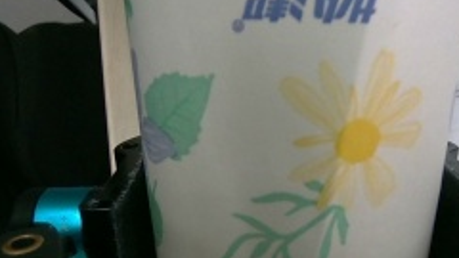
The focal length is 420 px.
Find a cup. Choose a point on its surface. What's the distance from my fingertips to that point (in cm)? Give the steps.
Where the fingertips would meet: pixel (281, 209), depth ≈ 11.2 cm
Cup: pixel (293, 148), depth ≈ 6.4 cm
Forward = object depth - fingertip depth = 6.4 - 11.2 = -4.8 cm
Right of the fingertips ≈ -0.2 cm
Down from the fingertips ≈ -1.2 cm
Total distance = √(forward² + right² + down²) = √((-4.8)² + (-0.2)² + (-1.2)²) = 5.0 cm
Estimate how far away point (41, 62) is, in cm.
30.8
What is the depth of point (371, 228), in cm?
7.1
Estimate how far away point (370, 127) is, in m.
0.064
